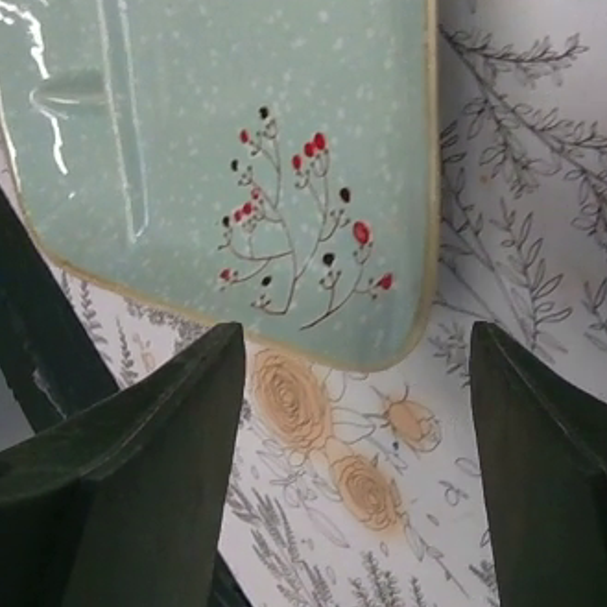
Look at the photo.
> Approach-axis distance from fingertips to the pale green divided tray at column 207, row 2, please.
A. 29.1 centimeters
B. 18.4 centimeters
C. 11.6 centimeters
C
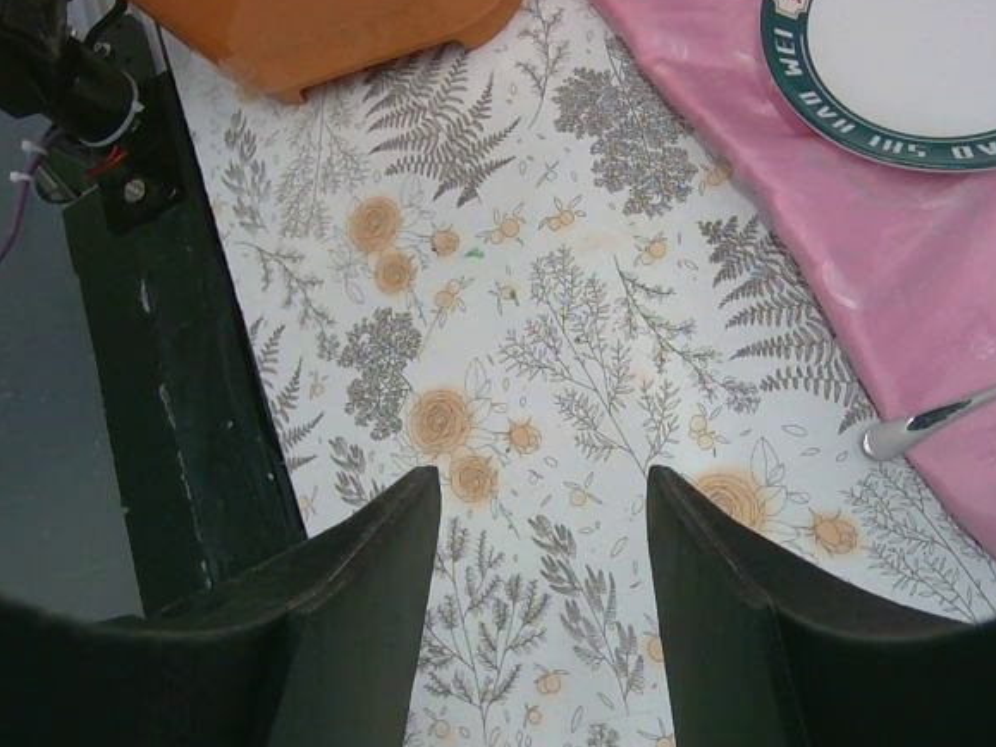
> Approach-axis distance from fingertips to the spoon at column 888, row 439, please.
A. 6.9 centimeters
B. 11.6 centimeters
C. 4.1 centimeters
B
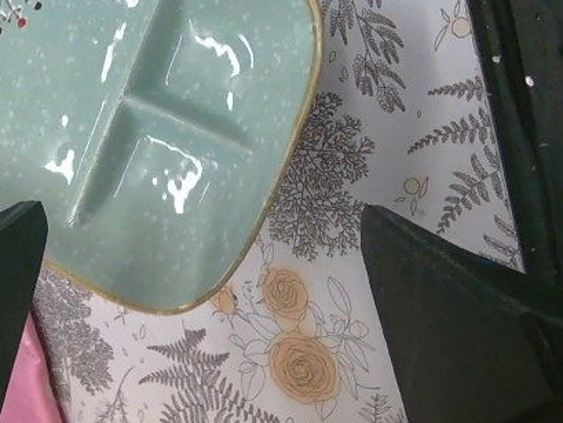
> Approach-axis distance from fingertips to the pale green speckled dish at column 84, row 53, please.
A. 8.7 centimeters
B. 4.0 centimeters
A
